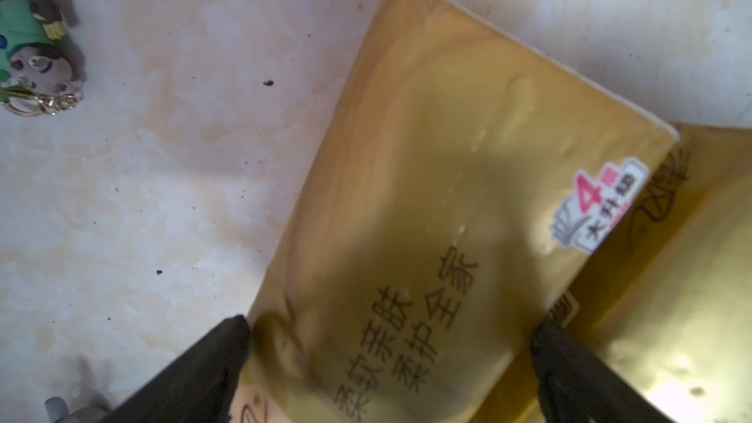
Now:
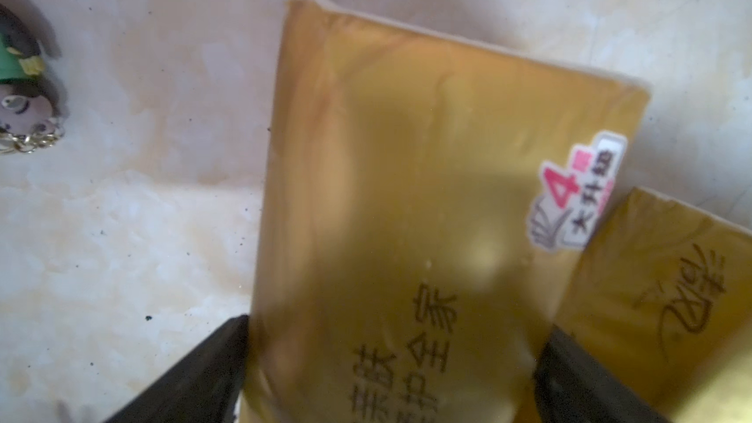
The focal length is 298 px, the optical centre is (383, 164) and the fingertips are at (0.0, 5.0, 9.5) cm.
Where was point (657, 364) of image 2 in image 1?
[625, 259]
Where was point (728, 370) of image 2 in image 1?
[687, 249]
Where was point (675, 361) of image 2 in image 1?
[640, 252]
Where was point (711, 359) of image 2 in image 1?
[672, 242]
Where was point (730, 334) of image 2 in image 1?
[689, 216]
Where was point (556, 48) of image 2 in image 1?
out of view
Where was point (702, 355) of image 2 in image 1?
[664, 241]
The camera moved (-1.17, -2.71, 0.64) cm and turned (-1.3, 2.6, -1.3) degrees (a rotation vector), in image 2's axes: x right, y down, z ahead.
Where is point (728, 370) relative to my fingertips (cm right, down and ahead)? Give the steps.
In image 1: (687, 249)
Lens distortion: small
Corrected for the turn = (687, 249) rotated by (1.3, -2.6, 1.3) degrees = (657, 245)
Parallax in y = 245 - 370 = -125 px
Pixels from centre = 245 - 164 = 81 px
Depth = (focal length * move down - pixels from centre * move ahead) / parallax = (298 * (-2.71) - 81 * 0.64) / (-125) = (-807.58 - 51.84) / (-125) = -859.42 / (-125) = 6.9 cm
Right of the camera ~ 8.0 cm
Down from the camera ~ 4.5 cm
Offset = (right, down, depth) - fingertips = (8.0, 4.5, 6.9) - (0.0, 5.0, 9.5) = (8.0, -0.5, -2.6) cm
Between the fingers? no
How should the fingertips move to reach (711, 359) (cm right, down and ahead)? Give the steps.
In image 1: (672, 242)
Lens distortion: small
Corrected for the turn = (672, 242) rotated by (1.3, -2.6, 1.3) degrees = (644, 238)
Parallax in y = 238 - 359 = -121 px
Pixels from centre = 238 - 164 = 74 px
Depth = (focal length * move down - pixels from centre * move ahead) / parallax = (298 * (-2.71) - 74 * 0.64) / (-121) = (-807.58 - 47.36) / (-121) = -854.94 / (-121) = 7.1 cm
Right of the camera ~ 7.8 cm
Down from the camera ~ 4.4 cm
Offset = (right, down, depth) - fingertips = (7.8, 4.4, 7.1) - (0.0, 5.0, 9.5) = (7.8, -0.6, -2.4) cm
Between the fingers? no
